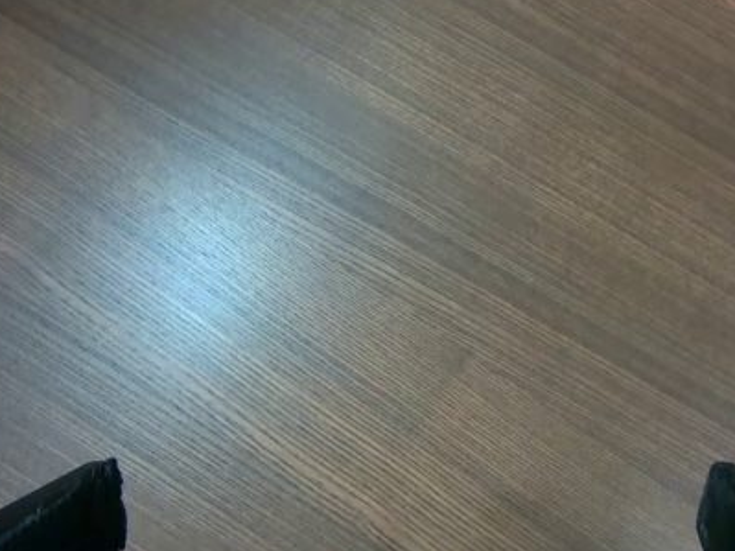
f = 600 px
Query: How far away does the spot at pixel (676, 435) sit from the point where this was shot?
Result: about 0.295 m
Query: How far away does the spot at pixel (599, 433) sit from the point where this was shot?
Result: about 0.295 m
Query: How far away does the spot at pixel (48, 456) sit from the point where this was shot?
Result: about 0.292 m
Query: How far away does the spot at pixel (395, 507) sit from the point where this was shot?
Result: about 0.287 m
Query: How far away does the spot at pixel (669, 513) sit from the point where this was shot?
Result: about 0.286 m
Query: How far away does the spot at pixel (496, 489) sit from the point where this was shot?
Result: about 0.288 m
